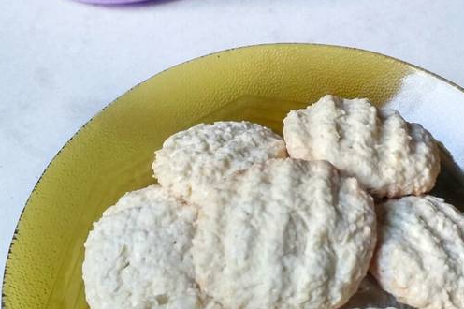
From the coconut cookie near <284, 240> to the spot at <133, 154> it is 8.9cm.
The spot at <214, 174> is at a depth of 35.3cm.
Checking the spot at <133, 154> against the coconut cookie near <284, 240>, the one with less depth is the coconut cookie near <284, 240>.
